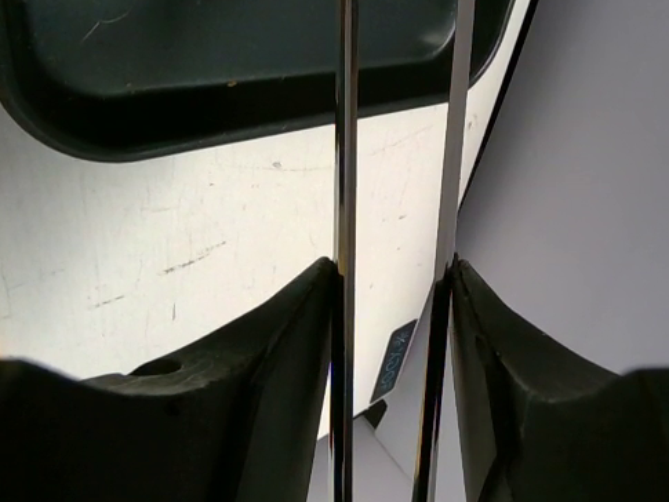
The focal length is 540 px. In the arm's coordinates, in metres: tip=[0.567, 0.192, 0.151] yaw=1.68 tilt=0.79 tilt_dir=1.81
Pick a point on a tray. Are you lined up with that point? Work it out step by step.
Tray: pixel (117, 65)
Where the gripper would land if lowered vertically: (175, 85)
Offset right in the image ~ -0.016 m
Offset up in the image ~ 0.015 m
Image right, in the arm's axes = (cos(yaw), sin(yaw)) = (cos(1.68), sin(1.68)) = (-0.109, 0.994)
Image up, in the arm's axes = (-sin(yaw), cos(yaw)) = (-0.994, -0.109)
Move = offset right * image right + offset up * image up = -0.016 * (-0.109, 0.994) + 0.015 * (-0.994, -0.109) = (-0.013, -0.018) m
Target = tip + move = (0.567, 0.192) + (-0.013, -0.018) = (0.554, 0.174) m
Distance to move = sqrt((-0.013)**2 + (-0.018)**2) = 0.022 m
Lined up (within 0.02 m)? 0.022 >= 0.02, so no
